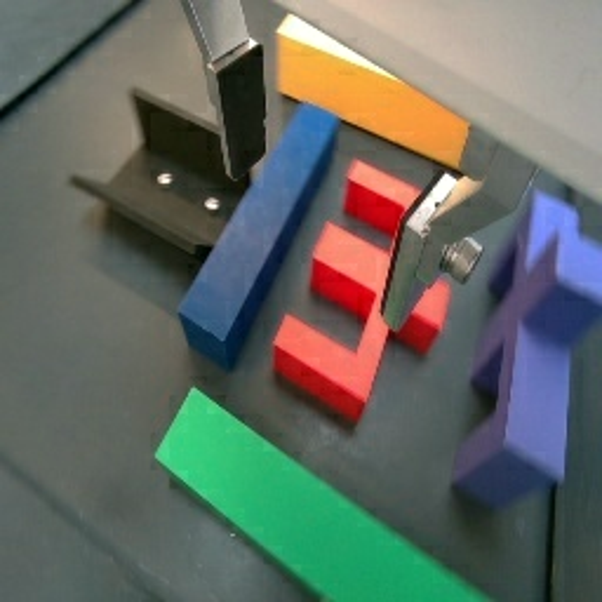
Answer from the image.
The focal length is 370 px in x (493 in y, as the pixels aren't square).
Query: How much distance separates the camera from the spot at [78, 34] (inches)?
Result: I'd estimate 16.5 inches.
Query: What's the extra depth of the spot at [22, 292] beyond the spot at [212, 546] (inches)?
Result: by 2.6 inches
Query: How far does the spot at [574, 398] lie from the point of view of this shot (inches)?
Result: The depth is 10.2 inches.
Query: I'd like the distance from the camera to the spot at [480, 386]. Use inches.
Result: Depth: 10.7 inches.
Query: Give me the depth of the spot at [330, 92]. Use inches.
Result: Close to 14.9 inches.
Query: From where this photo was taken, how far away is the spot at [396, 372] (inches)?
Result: I'd estimate 10.8 inches.
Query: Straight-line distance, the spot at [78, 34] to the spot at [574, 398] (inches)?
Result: That's roughly 21.8 inches.
